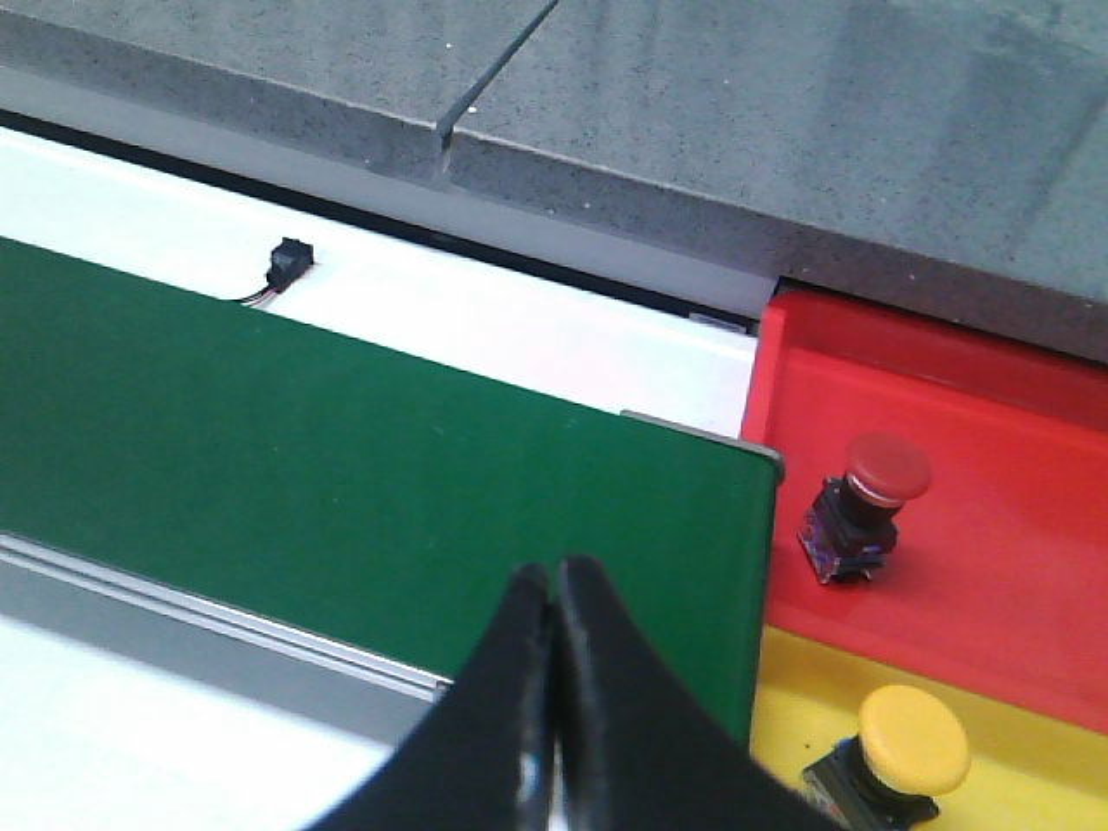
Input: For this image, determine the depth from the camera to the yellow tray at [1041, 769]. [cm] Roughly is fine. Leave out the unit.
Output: 37
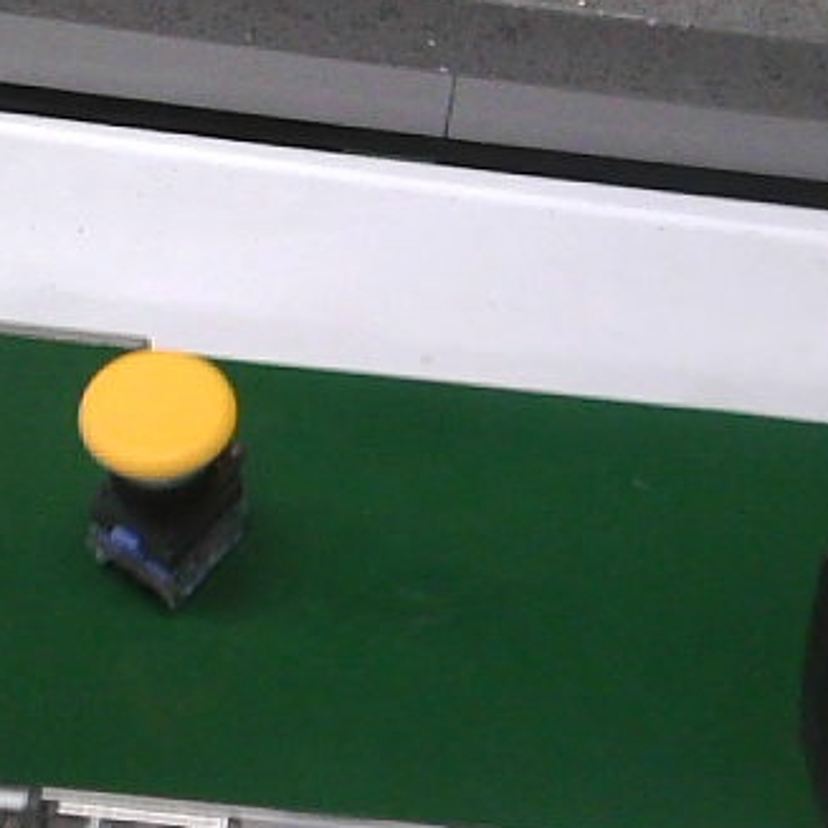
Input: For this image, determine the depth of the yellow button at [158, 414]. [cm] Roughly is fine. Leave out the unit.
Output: 31
